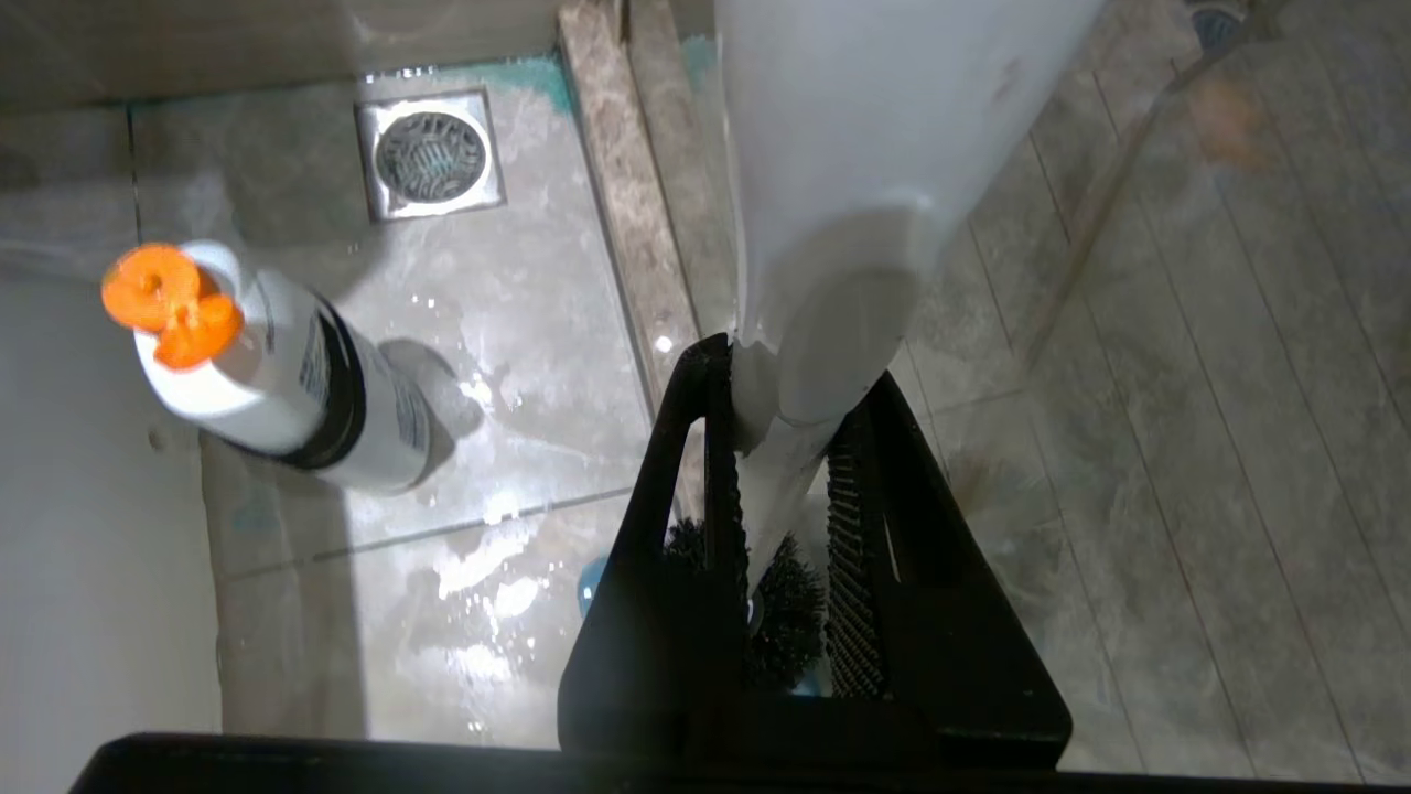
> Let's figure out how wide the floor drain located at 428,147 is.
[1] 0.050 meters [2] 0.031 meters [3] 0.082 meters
3
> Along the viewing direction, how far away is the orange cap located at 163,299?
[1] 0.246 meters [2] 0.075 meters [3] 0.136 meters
1
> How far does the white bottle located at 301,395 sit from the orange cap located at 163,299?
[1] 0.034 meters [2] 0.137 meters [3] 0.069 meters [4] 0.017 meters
3
